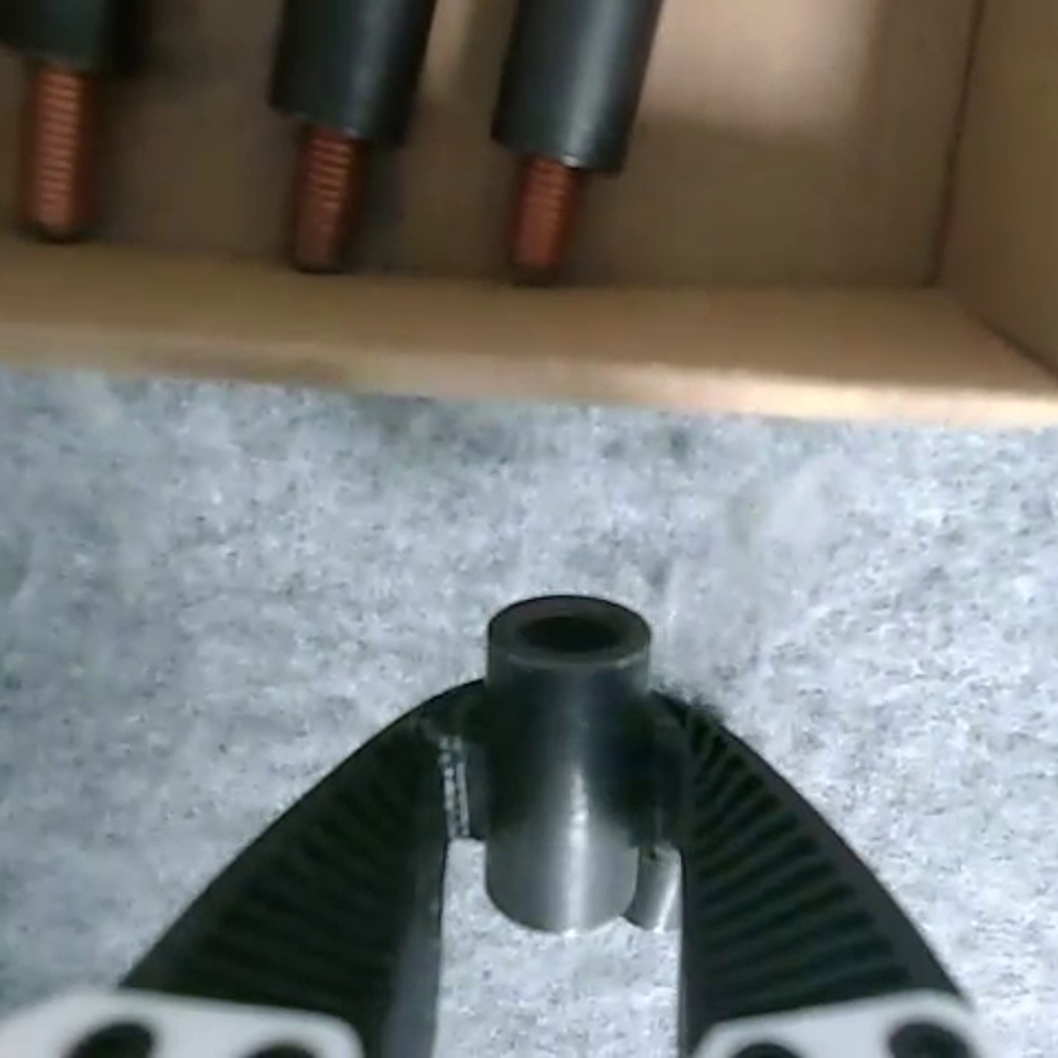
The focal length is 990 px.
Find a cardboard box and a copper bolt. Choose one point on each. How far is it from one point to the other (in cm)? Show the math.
Cardboard box: pixel (869, 214), depth ≈ 14.2 cm
Copper bolt: pixel (62, 98), depth ≈ 12.8 cm
Difference across the image ≈ 10.8 cm
Depth difference = 14.2 - 12.8 = 1.4 cm
Distance = sqrt(difference across the image^2 + depth difference^2) = sqrt(10.8^2 + 1.4^2) = 10.9 cm
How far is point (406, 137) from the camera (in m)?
0.132
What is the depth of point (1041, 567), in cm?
16.3
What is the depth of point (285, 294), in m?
0.124
